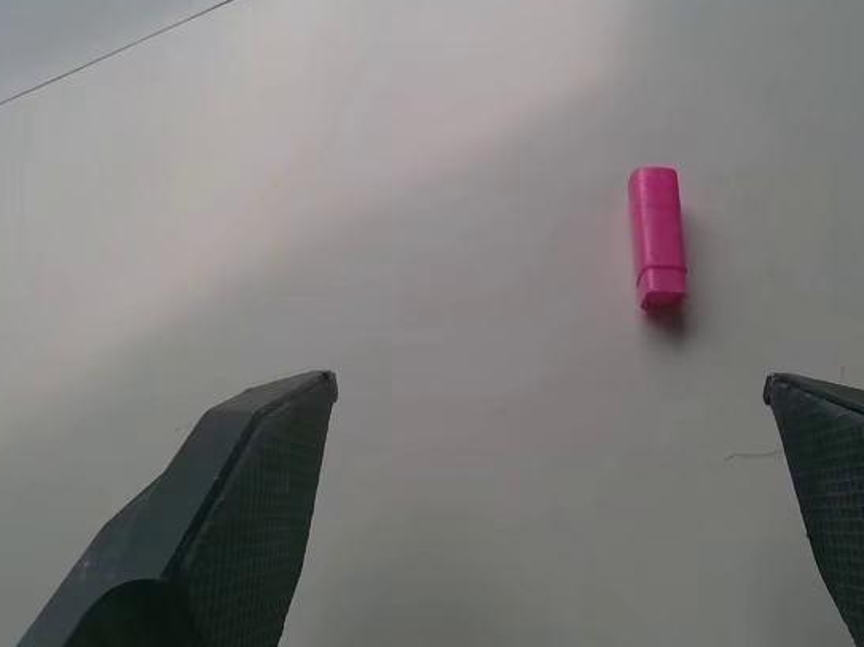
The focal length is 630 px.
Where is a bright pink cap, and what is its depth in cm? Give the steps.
Position in the image: (655, 206)
Edges: (634, 240), (681, 236)
Span in the image = sqrt((681 - 634)**2 + (240 - 236)**2) = 47 px
True span ~ 1.0 cm
Distance = focal length * true span / span in the image = 630 * 1.0 / 47 = 13.4 cm
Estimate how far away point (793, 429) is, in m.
0.094
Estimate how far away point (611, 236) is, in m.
0.149
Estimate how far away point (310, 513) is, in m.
0.088
